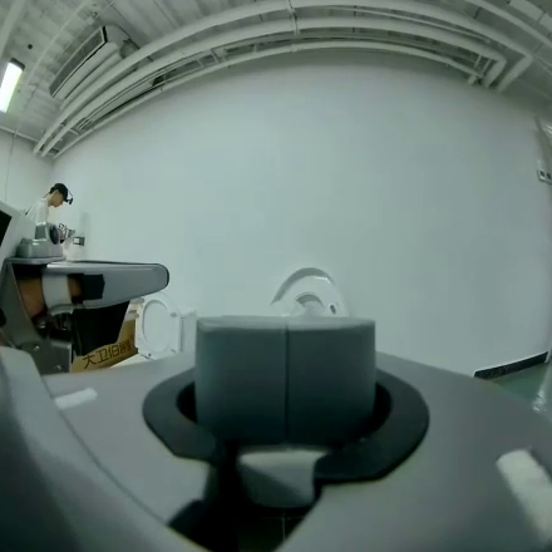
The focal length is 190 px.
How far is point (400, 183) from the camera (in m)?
0.90
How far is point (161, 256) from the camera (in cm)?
115.8
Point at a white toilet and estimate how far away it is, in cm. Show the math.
Position in the image: (307, 291)
Edges: (277, 291), (339, 291)
Span in the image = 339 − 277 = 62 px
True span ≈ 29.2 cm
Distance = focal length × true span ÷ span in the image = 190 × 29.2 ÷ 62 = 89.5 cm
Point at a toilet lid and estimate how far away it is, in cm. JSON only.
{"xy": [157, 320], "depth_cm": 89.8}
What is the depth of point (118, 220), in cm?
127.2
